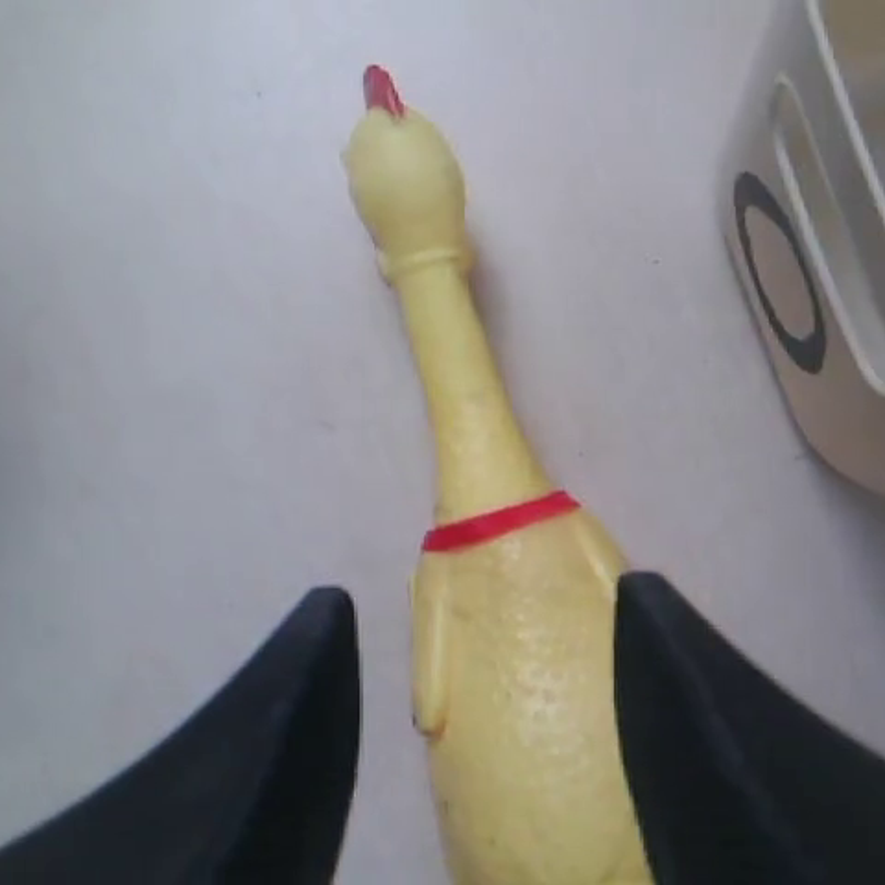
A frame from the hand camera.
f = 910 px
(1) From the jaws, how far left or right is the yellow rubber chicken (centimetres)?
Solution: right: 1.1
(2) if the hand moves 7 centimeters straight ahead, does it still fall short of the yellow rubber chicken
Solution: yes
